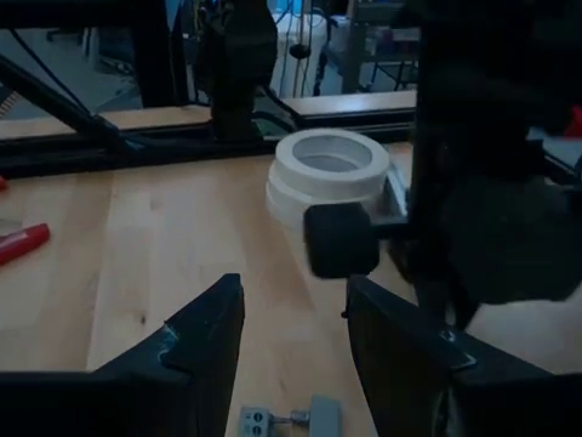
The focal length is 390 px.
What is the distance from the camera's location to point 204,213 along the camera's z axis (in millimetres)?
408

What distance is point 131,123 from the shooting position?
56.7 cm

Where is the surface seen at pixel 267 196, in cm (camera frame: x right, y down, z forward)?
(-2.5, -2.3, 39.8)

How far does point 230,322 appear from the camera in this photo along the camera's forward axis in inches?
3.27

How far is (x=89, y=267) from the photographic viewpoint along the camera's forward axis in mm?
334

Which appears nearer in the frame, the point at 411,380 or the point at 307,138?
the point at 411,380

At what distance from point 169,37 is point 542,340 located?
767 mm

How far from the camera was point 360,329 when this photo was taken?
3.69 inches

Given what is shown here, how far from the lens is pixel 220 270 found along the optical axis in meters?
0.343

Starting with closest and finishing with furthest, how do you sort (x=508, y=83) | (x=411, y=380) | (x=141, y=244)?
(x=411, y=380)
(x=508, y=83)
(x=141, y=244)

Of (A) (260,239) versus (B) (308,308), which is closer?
(B) (308,308)

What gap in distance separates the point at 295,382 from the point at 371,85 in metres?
2.829

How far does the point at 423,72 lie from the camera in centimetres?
19.2

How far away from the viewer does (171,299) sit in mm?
312

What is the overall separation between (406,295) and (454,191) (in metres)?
0.151

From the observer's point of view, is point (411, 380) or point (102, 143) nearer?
point (411, 380)

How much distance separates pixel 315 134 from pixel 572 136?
0.283 meters

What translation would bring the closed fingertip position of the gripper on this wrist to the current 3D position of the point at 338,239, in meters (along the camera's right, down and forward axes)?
(0.026, -0.007, 0.115)

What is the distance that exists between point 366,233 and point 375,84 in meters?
2.816

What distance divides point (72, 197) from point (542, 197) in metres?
0.423

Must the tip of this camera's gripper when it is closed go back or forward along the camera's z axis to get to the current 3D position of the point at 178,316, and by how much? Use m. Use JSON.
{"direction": "back", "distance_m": 0.034}

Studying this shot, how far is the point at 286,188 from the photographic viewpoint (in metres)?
0.370

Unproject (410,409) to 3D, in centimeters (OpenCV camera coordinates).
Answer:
(2.1, 3.4, 7.2)

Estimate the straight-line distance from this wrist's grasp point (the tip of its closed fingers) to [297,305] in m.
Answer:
0.214

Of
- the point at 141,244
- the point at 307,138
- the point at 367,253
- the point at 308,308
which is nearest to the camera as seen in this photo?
the point at 367,253

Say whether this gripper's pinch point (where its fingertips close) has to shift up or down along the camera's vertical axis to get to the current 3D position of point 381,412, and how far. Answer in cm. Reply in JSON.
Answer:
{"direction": "down", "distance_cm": 2.2}

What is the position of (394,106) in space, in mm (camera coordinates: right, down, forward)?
(168, -183, 662)
